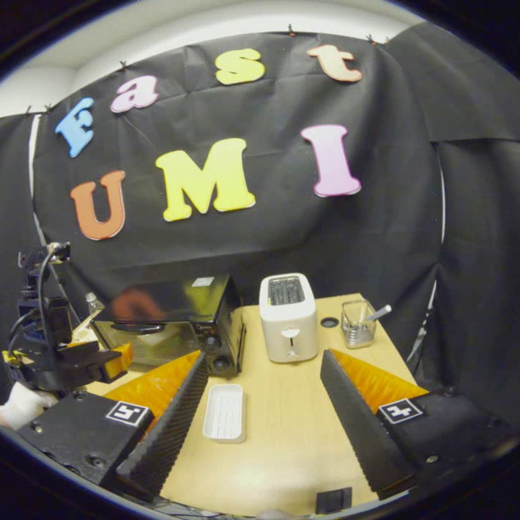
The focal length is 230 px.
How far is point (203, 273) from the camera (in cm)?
88.0
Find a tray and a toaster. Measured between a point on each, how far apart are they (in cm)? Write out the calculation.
Tray: pixel (225, 411), depth ≈ 37.5 cm
Toaster: pixel (287, 316), depth ≈ 45.4 cm
Difference across the image ≈ 24.5 cm
Depth difference = 45.4 - 37.5 = 7.9 cm
Total distance = √(difference across the image² + depth difference²) = √(24.5² + 7.9²) = 25.7 cm
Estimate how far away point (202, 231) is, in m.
0.83
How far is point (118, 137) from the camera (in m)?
0.71
